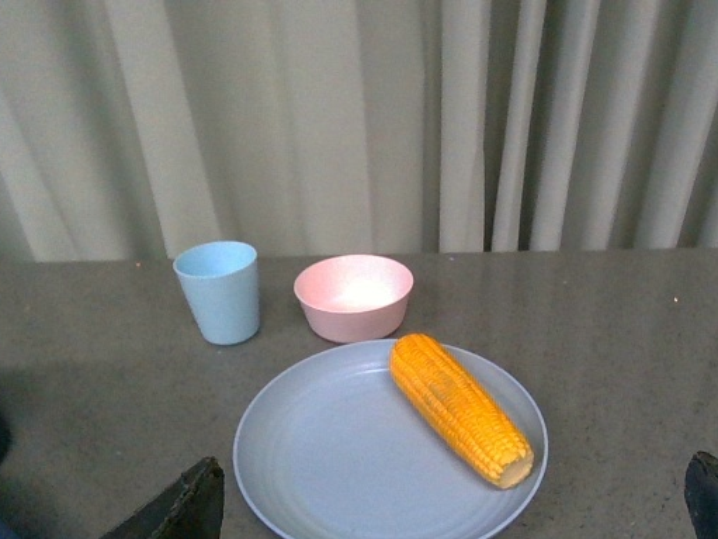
In reality, the corn at pixel (451, 400) is 5 centimetres wide.
The corn at pixel (451, 400) lies at roughly 41 centimetres from the camera.
